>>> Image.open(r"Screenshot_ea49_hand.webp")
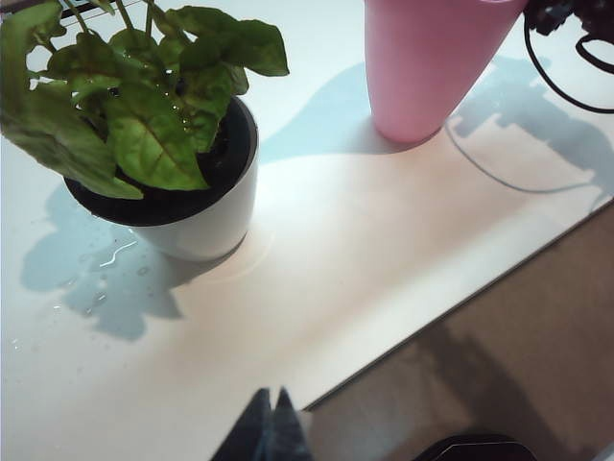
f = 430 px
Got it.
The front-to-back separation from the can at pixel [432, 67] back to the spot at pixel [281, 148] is 0.112 m.
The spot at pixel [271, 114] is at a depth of 0.511 m.
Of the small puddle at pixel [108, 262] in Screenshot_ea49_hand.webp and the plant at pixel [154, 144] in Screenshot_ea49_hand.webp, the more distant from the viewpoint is the small puddle.
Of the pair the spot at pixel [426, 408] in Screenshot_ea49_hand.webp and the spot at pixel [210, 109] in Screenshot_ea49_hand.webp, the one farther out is the spot at pixel [426, 408] in Screenshot_ea49_hand.webp.
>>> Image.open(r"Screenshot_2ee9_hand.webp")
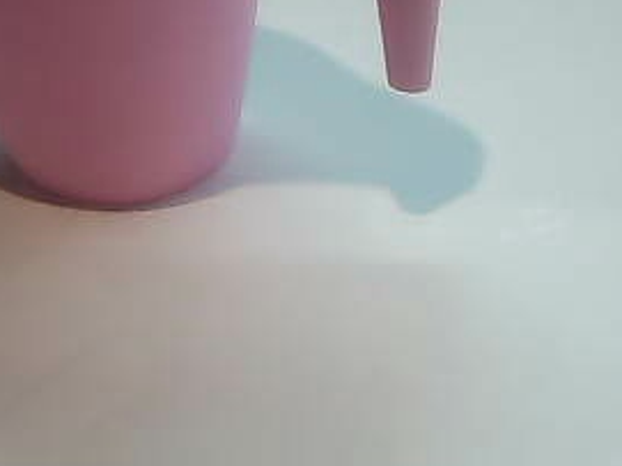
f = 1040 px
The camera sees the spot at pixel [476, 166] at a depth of 0.359 m.
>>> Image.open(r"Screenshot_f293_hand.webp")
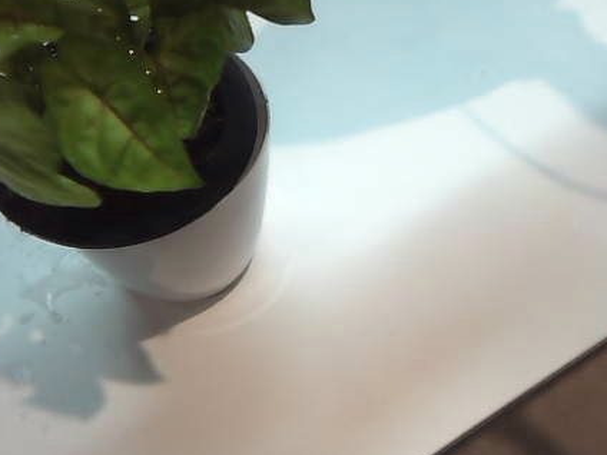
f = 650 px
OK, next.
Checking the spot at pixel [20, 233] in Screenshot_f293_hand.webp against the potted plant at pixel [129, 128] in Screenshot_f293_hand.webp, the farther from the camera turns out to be the spot at pixel [20, 233] in Screenshot_f293_hand.webp.
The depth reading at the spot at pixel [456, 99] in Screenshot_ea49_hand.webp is 0.431 m.
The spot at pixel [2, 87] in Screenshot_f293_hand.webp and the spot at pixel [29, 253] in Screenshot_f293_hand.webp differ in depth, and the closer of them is the spot at pixel [2, 87] in Screenshot_f293_hand.webp.
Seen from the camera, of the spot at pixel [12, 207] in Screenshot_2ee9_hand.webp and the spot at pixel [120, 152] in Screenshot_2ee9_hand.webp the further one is the spot at pixel [12, 207] in Screenshot_2ee9_hand.webp.
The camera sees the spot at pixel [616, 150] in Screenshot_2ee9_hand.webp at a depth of 0.358 m.
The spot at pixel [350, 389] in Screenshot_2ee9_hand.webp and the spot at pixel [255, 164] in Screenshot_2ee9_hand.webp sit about 0.118 m from each other.
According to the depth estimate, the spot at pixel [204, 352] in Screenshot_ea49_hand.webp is 0.380 m from the camera.
